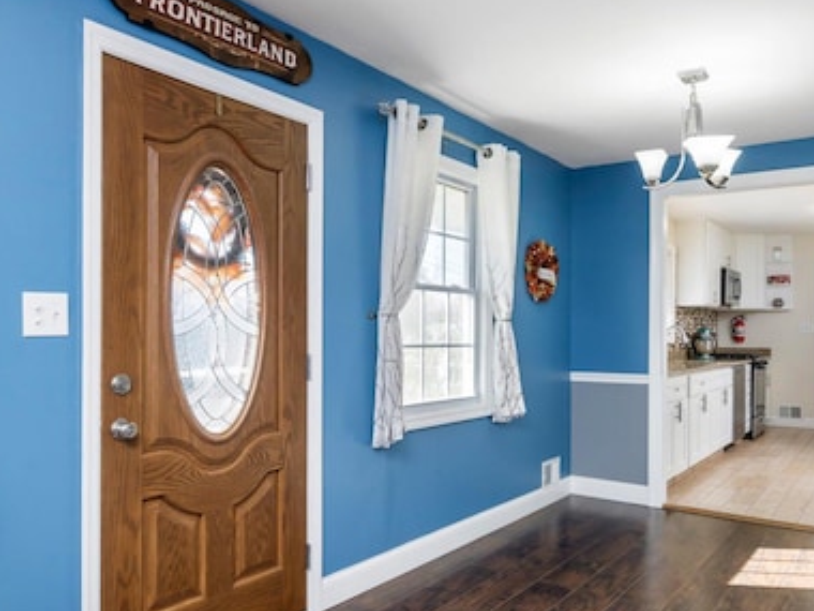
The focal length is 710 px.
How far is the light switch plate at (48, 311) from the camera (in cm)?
208.8
